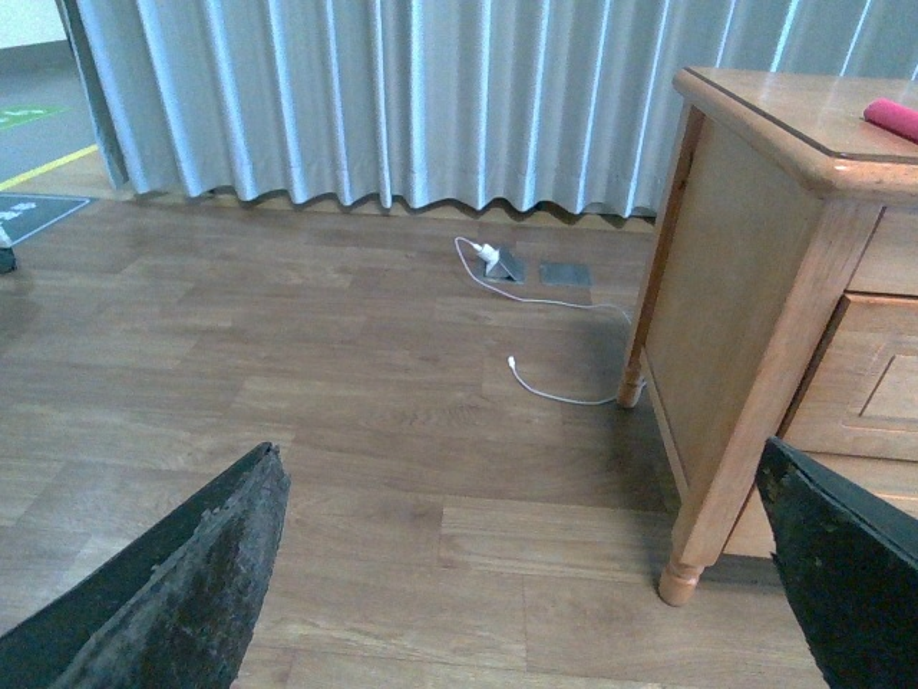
Q: How far left/right must the TCP travel to sit in line with the drawer @ 887,272?
A: Right 11.6 in.
Q: how far forward must the claw go to be level with the drawer @ 887,272
A: ~11.8 in.
